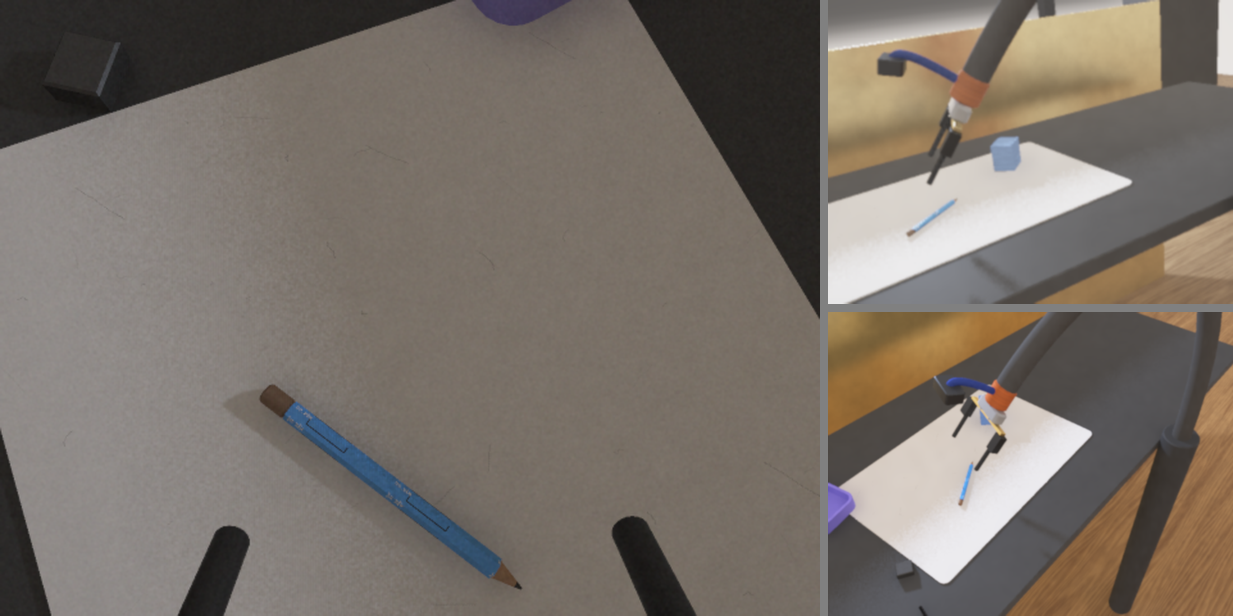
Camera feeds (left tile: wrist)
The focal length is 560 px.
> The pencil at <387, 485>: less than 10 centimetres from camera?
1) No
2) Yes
1
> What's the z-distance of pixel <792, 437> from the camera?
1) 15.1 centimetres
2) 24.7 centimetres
2
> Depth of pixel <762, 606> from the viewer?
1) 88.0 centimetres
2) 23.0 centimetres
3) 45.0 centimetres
2
